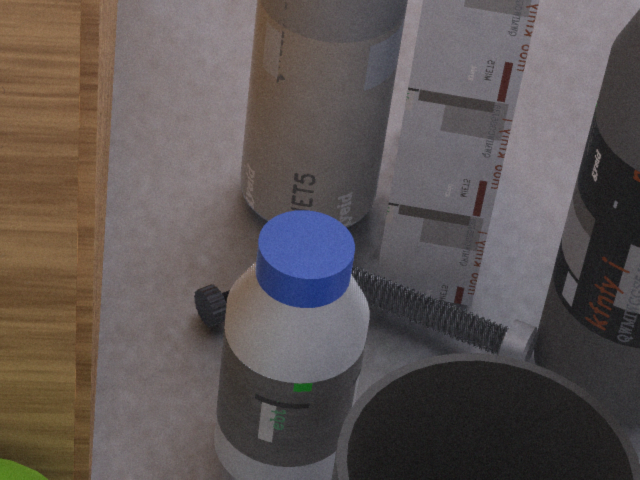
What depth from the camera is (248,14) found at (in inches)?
32.97

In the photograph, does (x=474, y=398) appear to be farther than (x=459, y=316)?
No

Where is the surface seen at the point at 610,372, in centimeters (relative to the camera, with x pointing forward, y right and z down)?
(67.7, 10.0, 4.6)

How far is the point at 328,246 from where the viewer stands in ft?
1.988

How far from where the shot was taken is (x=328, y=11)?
0.666m

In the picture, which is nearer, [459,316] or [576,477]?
[576,477]

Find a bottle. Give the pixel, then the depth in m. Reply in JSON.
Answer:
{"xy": [291, 352], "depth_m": 0.609}

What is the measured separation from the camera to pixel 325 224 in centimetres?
61.3

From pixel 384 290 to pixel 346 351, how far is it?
96mm

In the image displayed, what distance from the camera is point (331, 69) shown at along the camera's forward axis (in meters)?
0.684

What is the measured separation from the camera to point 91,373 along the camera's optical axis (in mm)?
579

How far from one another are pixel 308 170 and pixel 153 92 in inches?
4.16

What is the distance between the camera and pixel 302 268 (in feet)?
1.962

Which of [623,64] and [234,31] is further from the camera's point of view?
[234,31]

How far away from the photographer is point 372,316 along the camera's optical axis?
71.9 cm

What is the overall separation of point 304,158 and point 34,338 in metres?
0.185

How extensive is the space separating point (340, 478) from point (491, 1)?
172 millimetres

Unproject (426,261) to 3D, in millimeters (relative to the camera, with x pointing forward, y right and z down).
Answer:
(714, 39, 8)
